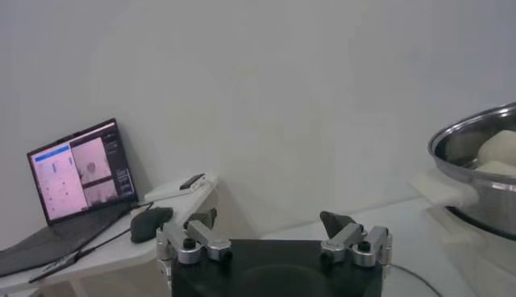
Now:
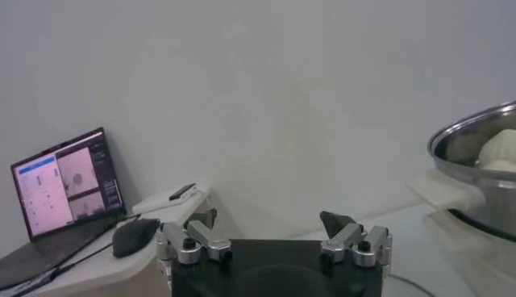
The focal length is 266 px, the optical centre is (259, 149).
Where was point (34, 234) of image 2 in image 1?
[51, 218]
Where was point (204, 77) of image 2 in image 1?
[214, 71]
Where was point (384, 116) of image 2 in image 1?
[388, 113]
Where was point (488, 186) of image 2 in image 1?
[483, 186]
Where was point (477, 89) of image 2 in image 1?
[481, 88]
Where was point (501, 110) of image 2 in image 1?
[500, 112]
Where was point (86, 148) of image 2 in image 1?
[99, 138]
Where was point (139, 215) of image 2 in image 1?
[151, 202]
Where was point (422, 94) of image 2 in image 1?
[427, 92]
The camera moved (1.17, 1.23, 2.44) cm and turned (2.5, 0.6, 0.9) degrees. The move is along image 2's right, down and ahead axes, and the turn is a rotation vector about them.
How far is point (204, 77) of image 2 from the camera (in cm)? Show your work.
Same point in image 1: (214, 71)
Lens distortion: small
Corrected for the turn = (214, 71) rotated by (-2.5, -0.6, -0.9) degrees = (211, 84)
Parallax in x = 211 - 204 = 7 px, too small to triangulate
Estimated depth ≈ 65.9 cm
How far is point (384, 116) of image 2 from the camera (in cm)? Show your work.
Same point in image 1: (388, 113)
Lens distortion: small
Corrected for the turn = (388, 113) rotated by (-2.5, -0.6, -0.9) degrees = (383, 123)
Parallax in y = 123 - 116 = 7 px, too small to triangulate
Estimated depth ≈ 60.5 cm
